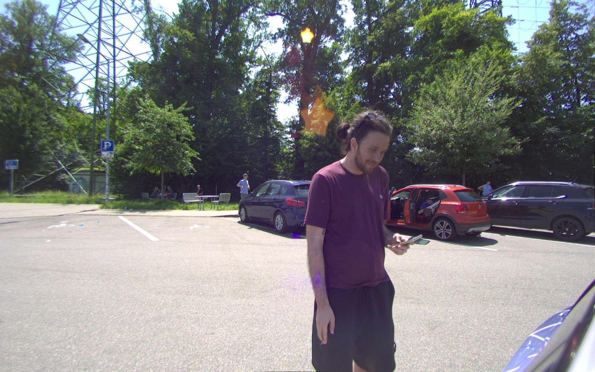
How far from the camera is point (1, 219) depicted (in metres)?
12.2

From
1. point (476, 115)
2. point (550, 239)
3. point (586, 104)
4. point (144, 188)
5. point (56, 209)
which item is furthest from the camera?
point (144, 188)

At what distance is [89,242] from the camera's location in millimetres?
7457

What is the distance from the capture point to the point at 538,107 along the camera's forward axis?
21.2 metres

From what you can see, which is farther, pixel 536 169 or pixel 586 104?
pixel 586 104

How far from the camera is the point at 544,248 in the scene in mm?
7213

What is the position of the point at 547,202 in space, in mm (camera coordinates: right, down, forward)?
(7210, 537, 8732)

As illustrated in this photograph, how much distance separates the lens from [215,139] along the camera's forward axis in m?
26.4

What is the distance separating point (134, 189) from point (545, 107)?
34955mm

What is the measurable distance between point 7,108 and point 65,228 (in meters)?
25.9

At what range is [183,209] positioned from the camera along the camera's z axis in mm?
16375

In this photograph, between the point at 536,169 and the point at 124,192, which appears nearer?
the point at 536,169

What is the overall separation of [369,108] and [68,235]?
9.83 metres

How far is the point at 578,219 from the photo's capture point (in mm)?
8265

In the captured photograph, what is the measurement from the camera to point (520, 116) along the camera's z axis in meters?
21.3

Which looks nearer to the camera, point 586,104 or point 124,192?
point 586,104

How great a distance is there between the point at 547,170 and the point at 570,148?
6.56 feet

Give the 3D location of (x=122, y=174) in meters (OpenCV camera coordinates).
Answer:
(-16.37, -0.70, 29.48)

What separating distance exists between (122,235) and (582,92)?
99.7ft

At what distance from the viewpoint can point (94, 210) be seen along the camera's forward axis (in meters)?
15.7

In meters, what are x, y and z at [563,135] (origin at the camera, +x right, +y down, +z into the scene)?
(16.81, -2.81, 19.13)

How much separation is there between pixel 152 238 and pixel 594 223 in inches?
455

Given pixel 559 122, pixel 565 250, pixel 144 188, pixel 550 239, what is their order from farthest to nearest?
1. pixel 144 188
2. pixel 559 122
3. pixel 550 239
4. pixel 565 250
